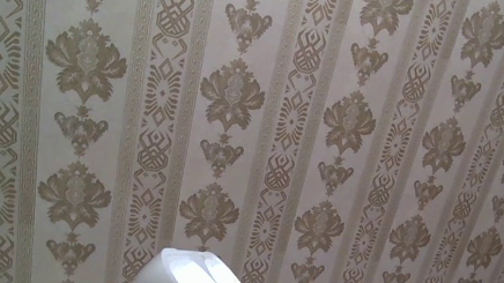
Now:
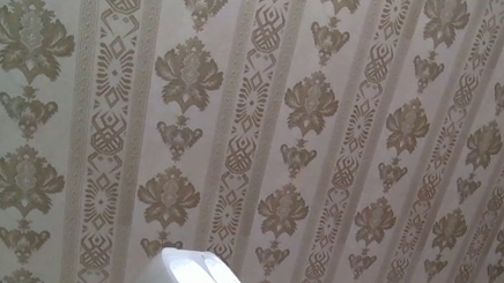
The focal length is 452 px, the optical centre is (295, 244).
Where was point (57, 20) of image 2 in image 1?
[111, 44]
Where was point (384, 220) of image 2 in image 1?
[418, 237]
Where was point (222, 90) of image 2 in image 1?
[263, 109]
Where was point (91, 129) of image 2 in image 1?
[138, 147]
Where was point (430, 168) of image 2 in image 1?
[466, 186]
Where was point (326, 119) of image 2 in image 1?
[363, 137]
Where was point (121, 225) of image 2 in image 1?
[163, 239]
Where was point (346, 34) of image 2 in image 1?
[384, 54]
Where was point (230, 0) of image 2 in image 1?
[274, 23]
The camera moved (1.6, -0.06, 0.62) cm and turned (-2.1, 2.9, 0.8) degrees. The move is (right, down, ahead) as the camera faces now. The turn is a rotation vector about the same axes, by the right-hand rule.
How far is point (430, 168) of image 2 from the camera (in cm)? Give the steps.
Same point in image 1: (466, 186)
Lens distortion: small
Corrected for the turn = (466, 186) rotated by (2.1, -2.9, -0.8) degrees = (440, 168)
Parallax in x = 440 - 430 = 10 px
Pixels from centre = 440 - 295 = 145 px
Depth = (focal length * move right - pixels from centre * move ahead) / parallax = (452 * 1.6 - 145 * 0.62) / 10 = (723.2 - 89.9) / 10 = 633.3 / 10 = 63.3 cm
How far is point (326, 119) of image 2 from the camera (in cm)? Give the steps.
Same point in image 1: (363, 137)
Lens distortion: small
Corrected for the turn = (363, 137) rotated by (2.1, -2.9, -0.8) degrees = (339, 119)
Parallax in x = 339 - 326 = 13 px
Pixels from centre = 339 - 295 = 44 px
Depth = (focal length * move right - pixels from centre * move ahead) / parallax = (452 * 1.6 - 44 * 0.62) / 13 = (723.2 - 27.28) / 13 = 695.92 / 13 = 53.5 cm
